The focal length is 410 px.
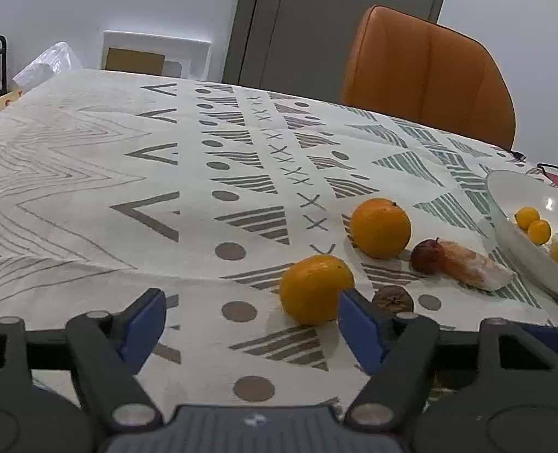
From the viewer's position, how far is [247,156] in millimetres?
349

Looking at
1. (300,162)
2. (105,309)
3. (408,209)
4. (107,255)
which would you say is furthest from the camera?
(300,162)

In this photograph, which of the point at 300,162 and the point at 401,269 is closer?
the point at 401,269

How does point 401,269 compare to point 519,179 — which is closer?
point 401,269

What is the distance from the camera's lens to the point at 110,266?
204 mm

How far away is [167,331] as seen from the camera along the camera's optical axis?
0.184 metres

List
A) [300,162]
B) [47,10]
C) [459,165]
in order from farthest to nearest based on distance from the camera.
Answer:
[47,10], [459,165], [300,162]

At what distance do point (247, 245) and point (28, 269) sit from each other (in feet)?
0.430

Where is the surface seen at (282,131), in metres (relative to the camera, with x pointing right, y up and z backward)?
(0.003, 0.096, -0.404)

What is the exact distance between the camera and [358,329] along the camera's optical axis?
0.119 metres

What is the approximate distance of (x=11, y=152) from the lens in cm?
26.2

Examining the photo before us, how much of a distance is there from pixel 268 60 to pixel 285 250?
1.543 metres

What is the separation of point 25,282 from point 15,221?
0.172ft

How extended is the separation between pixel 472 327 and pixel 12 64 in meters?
1.913

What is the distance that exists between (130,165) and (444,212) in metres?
0.271

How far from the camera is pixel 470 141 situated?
58.1cm

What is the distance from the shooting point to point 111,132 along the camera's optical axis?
12.80 inches

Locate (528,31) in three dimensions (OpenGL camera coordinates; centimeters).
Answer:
(86.0, 63.7, -106.7)

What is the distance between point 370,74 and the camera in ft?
2.301

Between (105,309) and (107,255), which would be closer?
(105,309)

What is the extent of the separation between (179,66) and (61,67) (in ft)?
1.620

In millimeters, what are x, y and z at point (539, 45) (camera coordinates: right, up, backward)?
(865, 570, -1029)

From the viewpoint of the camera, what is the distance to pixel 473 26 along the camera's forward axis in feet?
4.455
